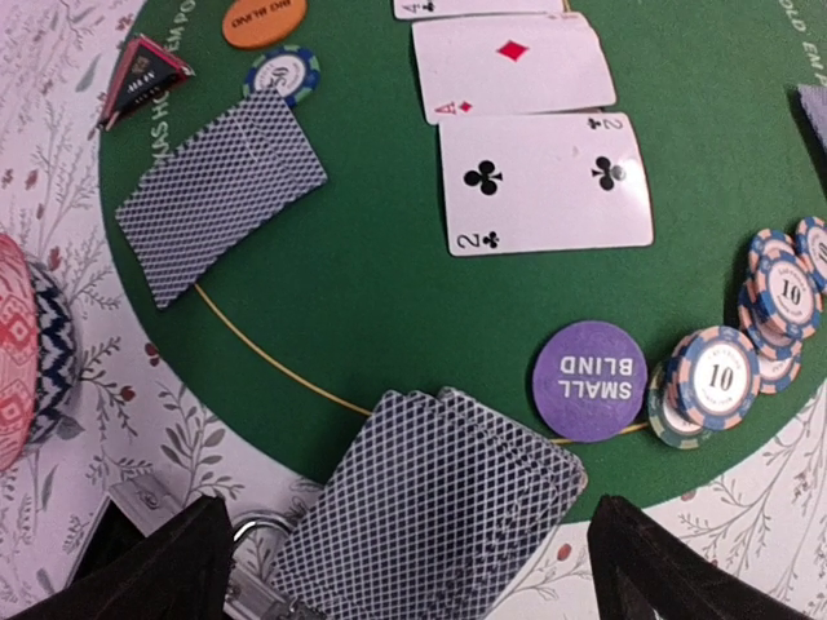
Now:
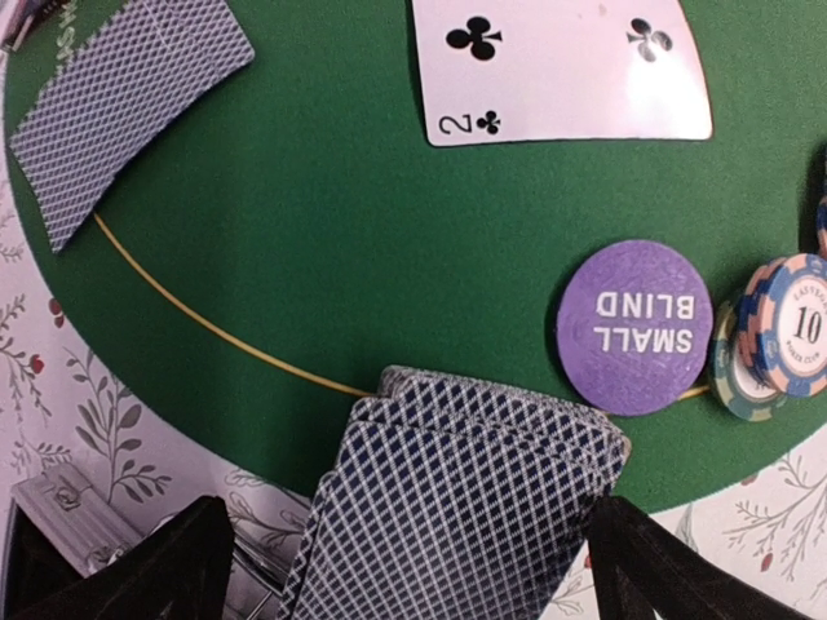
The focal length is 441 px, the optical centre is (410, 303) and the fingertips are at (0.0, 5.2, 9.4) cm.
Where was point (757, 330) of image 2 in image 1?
[678, 381]
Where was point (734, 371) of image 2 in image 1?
[664, 411]
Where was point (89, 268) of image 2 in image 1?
[187, 322]
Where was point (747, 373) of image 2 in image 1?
[675, 413]
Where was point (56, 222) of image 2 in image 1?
[160, 285]
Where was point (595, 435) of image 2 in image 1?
[546, 453]
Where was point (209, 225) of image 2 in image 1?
[291, 300]
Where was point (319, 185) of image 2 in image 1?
[373, 278]
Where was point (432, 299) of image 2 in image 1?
[448, 360]
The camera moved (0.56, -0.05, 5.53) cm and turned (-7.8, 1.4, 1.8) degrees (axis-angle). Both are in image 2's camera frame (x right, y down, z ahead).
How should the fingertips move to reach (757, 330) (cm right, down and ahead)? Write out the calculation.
In image 1: (678, 381)
Lens distortion: too large to triangulate
Depth ≈ 9.0 cm
Right of the camera ≈ 9.0 cm
Down from the camera ≈ 0.7 cm
Offset = (right, down, depth) - fingertips = (9.0, 0.7, 9.0) - (0.0, 5.2, 9.4) = (9.0, -4.5, -0.4) cm
Would the fingertips close on that exact spot? no
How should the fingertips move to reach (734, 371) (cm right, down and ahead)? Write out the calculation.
In image 1: (664, 411)
Lens distortion: too large to triangulate
Depth ≈ 9.8 cm
Right of the camera ≈ 9.0 cm
Down from the camera ≈ 1.9 cm
Offset = (right, down, depth) - fingertips = (9.0, 1.9, 9.8) - (0.0, 5.2, 9.4) = (9.0, -3.3, 0.4) cm
Would the fingertips close on that exact spot? no
